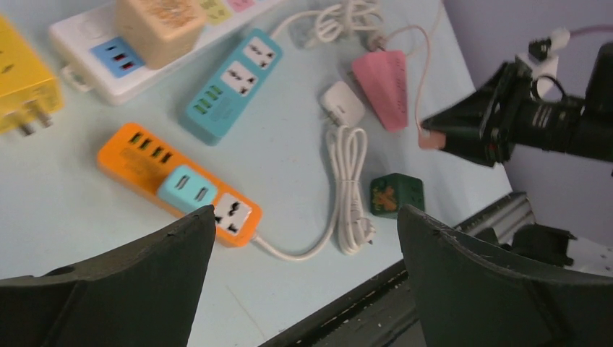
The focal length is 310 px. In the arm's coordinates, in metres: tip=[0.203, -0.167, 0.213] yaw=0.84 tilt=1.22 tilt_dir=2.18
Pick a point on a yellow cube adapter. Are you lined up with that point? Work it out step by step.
Yellow cube adapter: pixel (30, 94)
Spot straight below the gripper: (198, 241)
Error right in the picture: about -0.145 m
Error up in the picture: about 0.101 m
Picture right, in the arm's axes = (cos(yaw), sin(yaw)) = (cos(0.84), sin(0.84)) = (0.667, 0.745)
Picture up, in the arm's axes = (-sin(yaw), cos(yaw)) = (-0.745, 0.667)
Move = error right * picture right + error up * picture up = -0.145 * (0.667, 0.745) + 0.101 * (-0.745, 0.667) = (-0.172, -0.041) m
Goal = tip + move = (0.203, -0.167) + (-0.172, -0.041) = (0.031, -0.208) m
Length of the move = sqrt((-0.172)^2 + (-0.041)^2) = 0.177 m
Lined up (within 0.02 m)? 0.177 >= 0.02, so no
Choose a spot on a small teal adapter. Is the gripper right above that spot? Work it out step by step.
Small teal adapter: pixel (217, 105)
Spot straight below the gripper: (198, 241)
Error right in the picture: about -0.001 m
Error up in the picture: about 0.142 m
Picture right, in the arm's axes = (cos(yaw), sin(yaw)) = (cos(0.84), sin(0.84)) = (0.667, 0.745)
Picture up, in the arm's axes = (-sin(yaw), cos(yaw)) = (-0.745, 0.667)
Move = error right * picture right + error up * picture up = -0.001 * (0.667, 0.745) + 0.142 * (-0.745, 0.667) = (-0.106, 0.094) m
Goal = tip + move = (0.203, -0.167) + (-0.106, 0.094) = (0.097, -0.073) m
Length of the move = sqrt((-0.106)^2 + 0.094^2) = 0.142 m
Lined up (within 0.02 m)? 0.142 >= 0.02, so no
